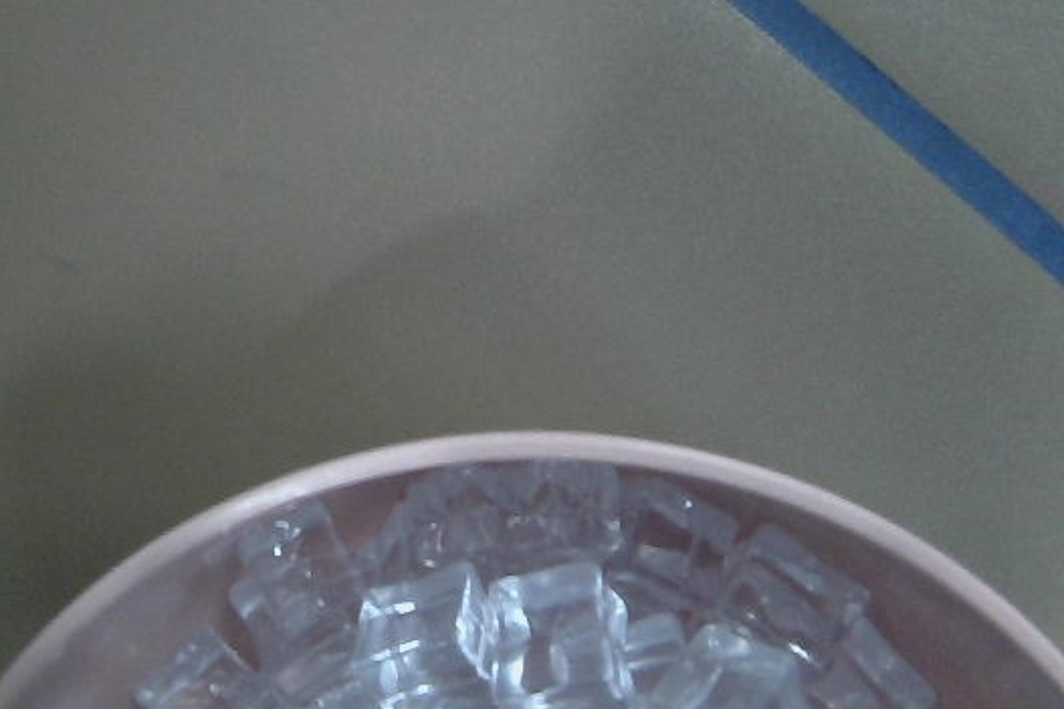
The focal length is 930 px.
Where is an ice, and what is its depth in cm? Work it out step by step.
Pixel: (784, 596)
Edges: (728, 557), (841, 635)
Span in pixels = √((841 − 728)² + (635 − 557)²) = 137 px
Real span ≈ 2.5 cm
Distance from the camera = focal length × real span / span in pixels = 930 × 2.5 / 137 = 17.0 cm
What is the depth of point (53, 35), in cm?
22.6
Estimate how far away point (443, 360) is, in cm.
22.7
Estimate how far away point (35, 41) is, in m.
0.23
